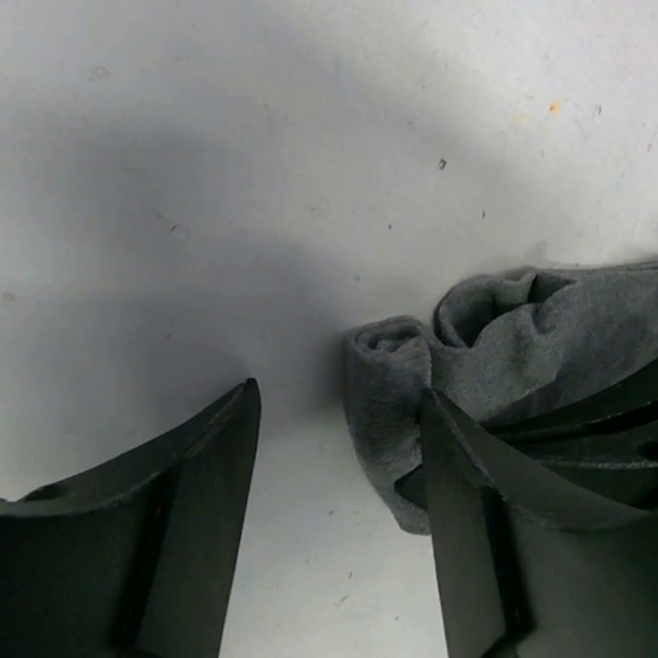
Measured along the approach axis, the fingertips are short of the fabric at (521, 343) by 2.7 centimetres.
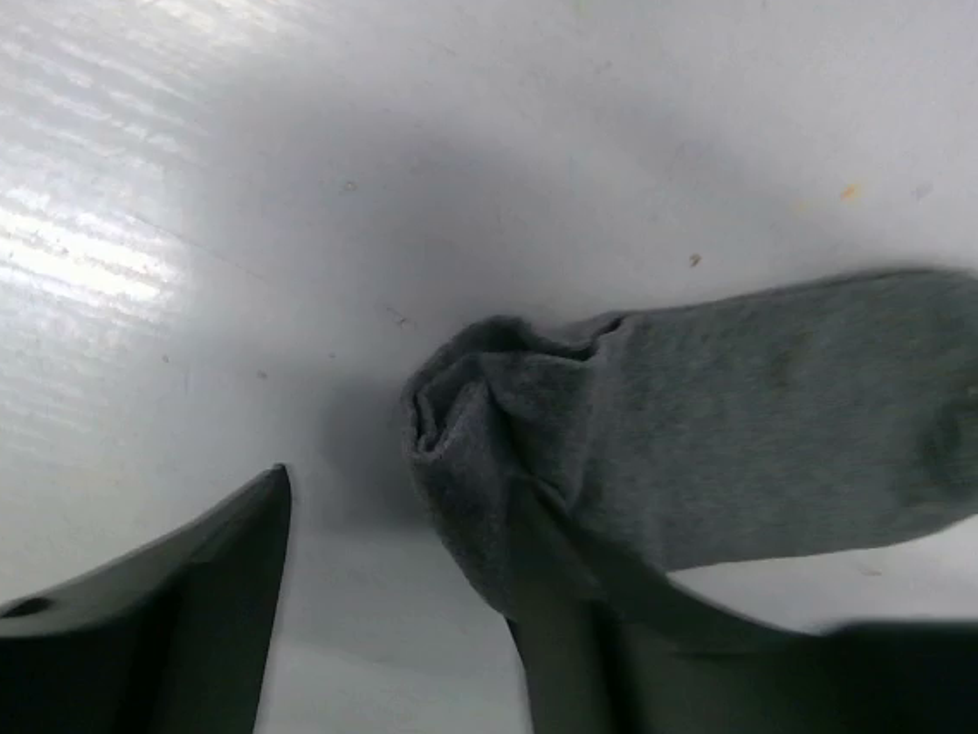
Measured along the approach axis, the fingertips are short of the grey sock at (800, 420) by 3.9 centimetres.
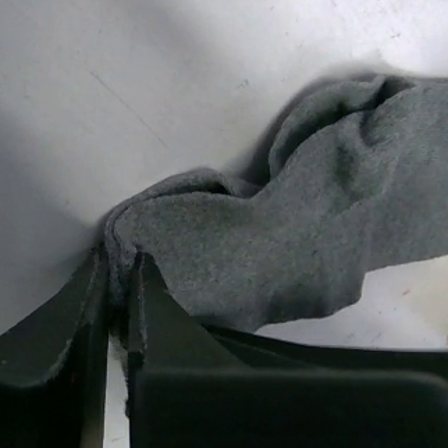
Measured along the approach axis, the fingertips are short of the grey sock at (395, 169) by 5.4 centimetres.
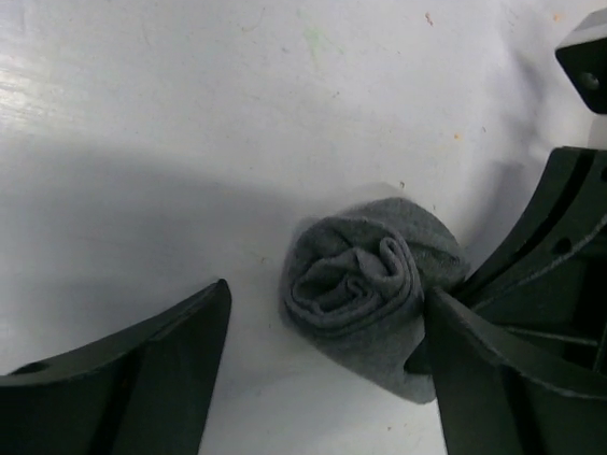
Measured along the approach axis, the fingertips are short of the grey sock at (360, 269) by 1.0 centimetres.
